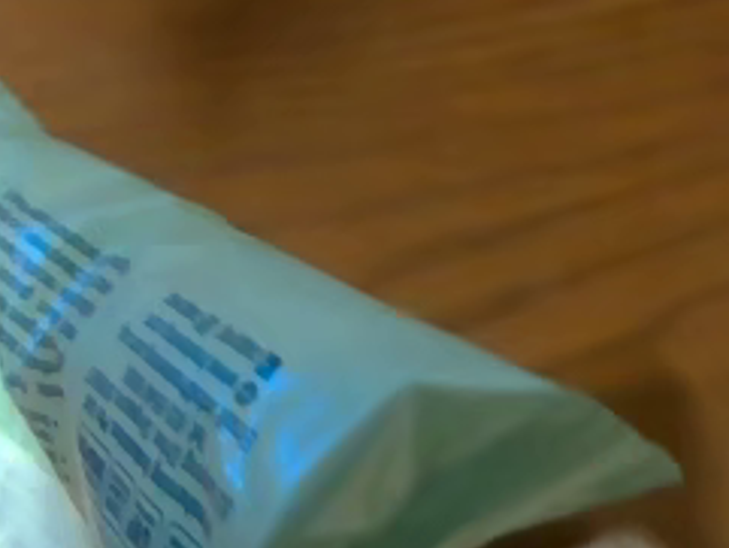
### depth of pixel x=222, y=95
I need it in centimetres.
27.2

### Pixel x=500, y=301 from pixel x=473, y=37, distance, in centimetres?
7.6

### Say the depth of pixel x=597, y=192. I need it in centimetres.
30.1

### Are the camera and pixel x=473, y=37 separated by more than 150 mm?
Yep.

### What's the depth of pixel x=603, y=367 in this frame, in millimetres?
311

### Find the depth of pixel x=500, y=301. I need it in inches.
11.8

